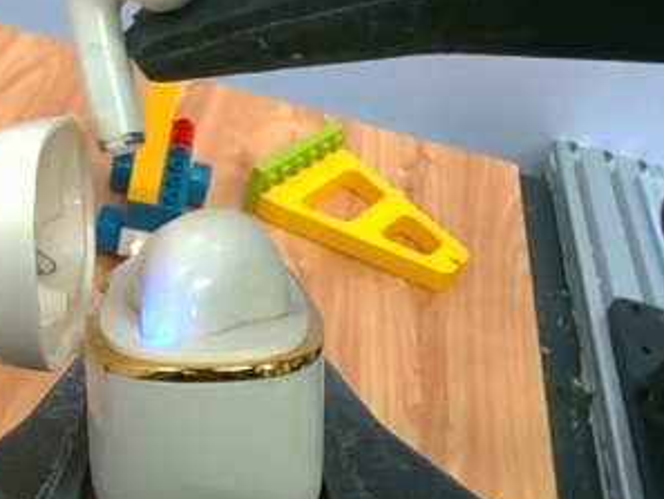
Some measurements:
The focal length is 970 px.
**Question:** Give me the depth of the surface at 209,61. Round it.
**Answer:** 0.11 m.

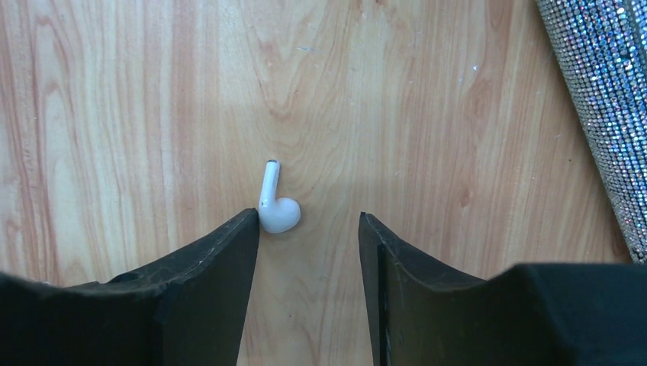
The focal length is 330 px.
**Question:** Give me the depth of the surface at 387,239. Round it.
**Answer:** 0.11 m.

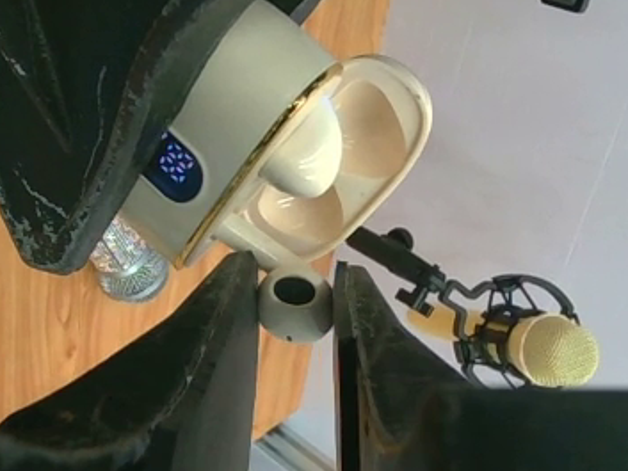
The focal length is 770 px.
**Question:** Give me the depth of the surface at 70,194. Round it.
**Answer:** 0.13 m.

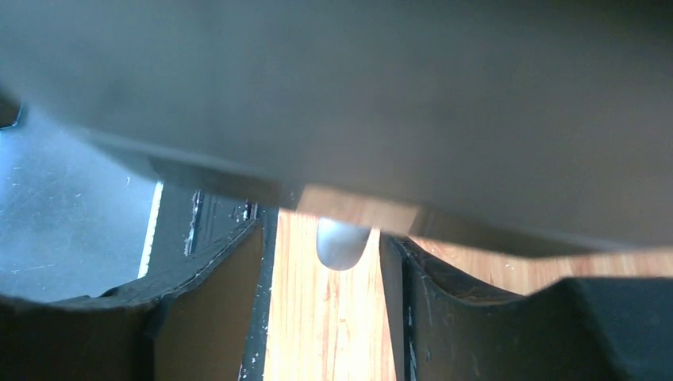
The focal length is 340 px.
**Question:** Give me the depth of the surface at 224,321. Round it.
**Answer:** 0.10 m.

